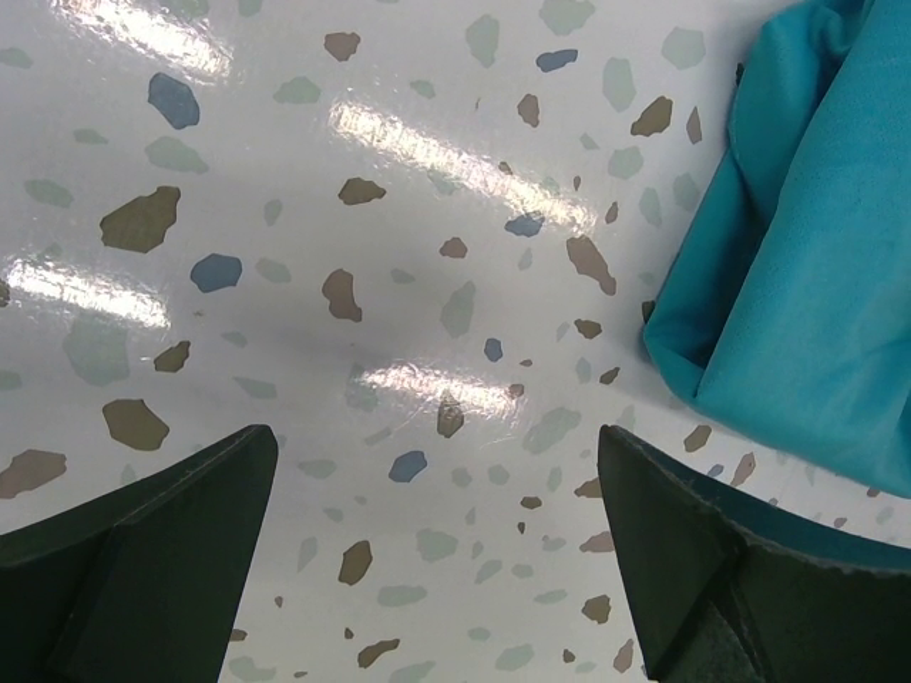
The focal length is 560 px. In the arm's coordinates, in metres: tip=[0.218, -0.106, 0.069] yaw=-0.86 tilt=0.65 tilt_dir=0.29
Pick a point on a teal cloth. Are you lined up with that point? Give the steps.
Teal cloth: pixel (779, 326)
Going straight down, the gripper lands at: (390, 370)
Offset right in the image ≈ 0.130 m
Offset up in the image ≈ 0.020 m
Image right, in the arm's axes = (cos(yaw), sin(yaw)) = (cos(-0.86), sin(-0.86)) = (0.652, -0.758)
Image up, in the arm's axes = (-sin(yaw), cos(yaw)) = (0.758, 0.652)
Move = offset right * image right + offset up * image up = 0.130 * (0.652, -0.758) + 0.020 * (0.758, 0.652) = (0.100, -0.086) m
Goal = tip + move = (0.218, -0.106) + (0.100, -0.086) = (0.318, -0.192) m
Distance to move = sqrt(0.100^2 + (-0.086)^2) = 0.132 m
Lined up (within 0.02 m)? 0.132 >= 0.02, so no
